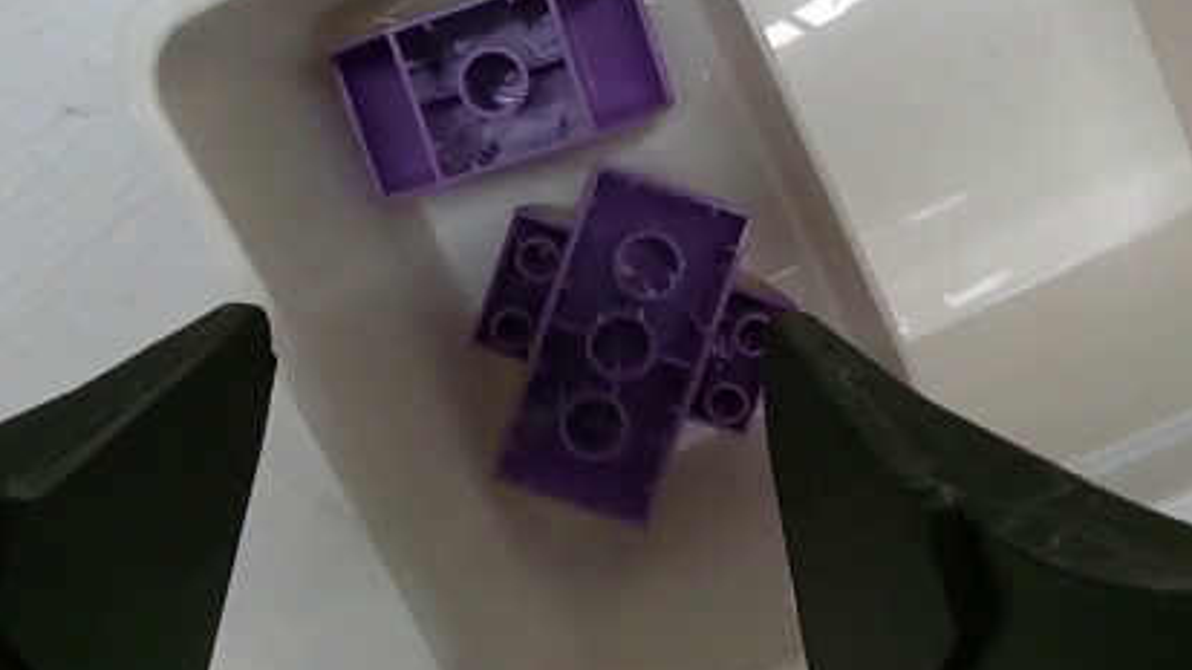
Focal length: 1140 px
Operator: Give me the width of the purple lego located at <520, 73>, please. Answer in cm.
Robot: 3.1 centimetres
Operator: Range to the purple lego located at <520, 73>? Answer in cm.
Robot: 21.4 centimetres
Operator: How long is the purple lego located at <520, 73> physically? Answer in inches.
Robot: 2.3 inches
